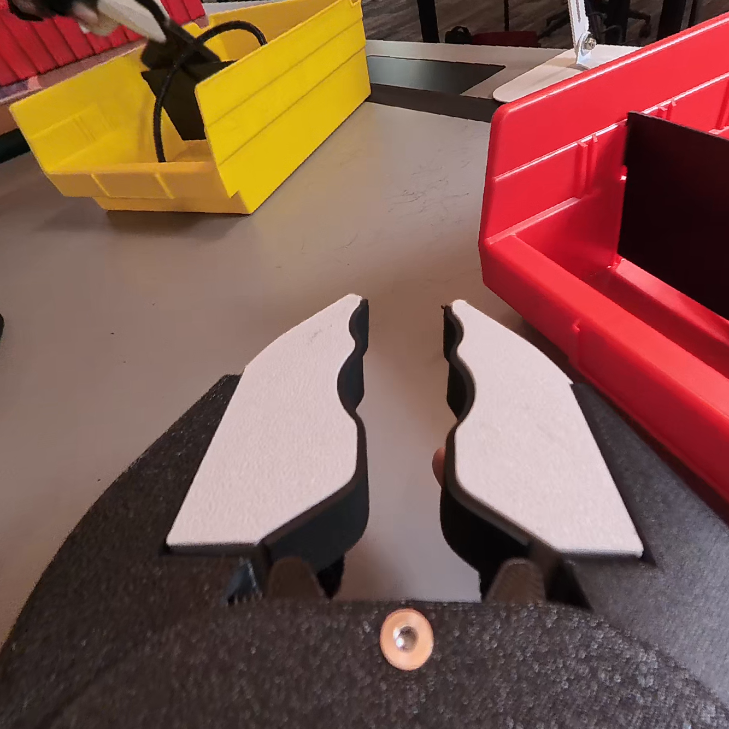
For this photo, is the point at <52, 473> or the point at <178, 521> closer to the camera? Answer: The point at <178, 521>
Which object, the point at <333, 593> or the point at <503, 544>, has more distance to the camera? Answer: The point at <333, 593>
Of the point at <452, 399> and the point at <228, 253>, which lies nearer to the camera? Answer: The point at <452, 399>
